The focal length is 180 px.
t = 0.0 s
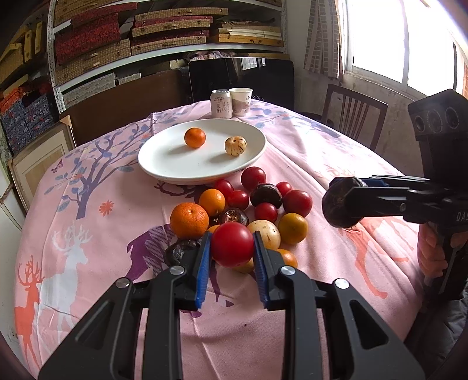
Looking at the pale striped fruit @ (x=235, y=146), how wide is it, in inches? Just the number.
1.6
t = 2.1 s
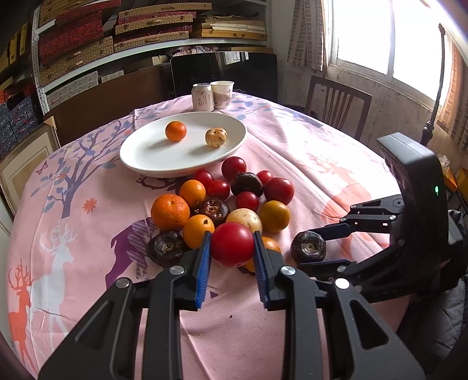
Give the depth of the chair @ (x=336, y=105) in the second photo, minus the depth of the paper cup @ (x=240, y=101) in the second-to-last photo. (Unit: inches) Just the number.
10.2
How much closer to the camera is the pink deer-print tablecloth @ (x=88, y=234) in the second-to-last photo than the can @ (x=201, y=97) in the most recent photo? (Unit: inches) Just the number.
9.7
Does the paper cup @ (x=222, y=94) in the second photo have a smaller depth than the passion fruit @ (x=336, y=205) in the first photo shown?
No.
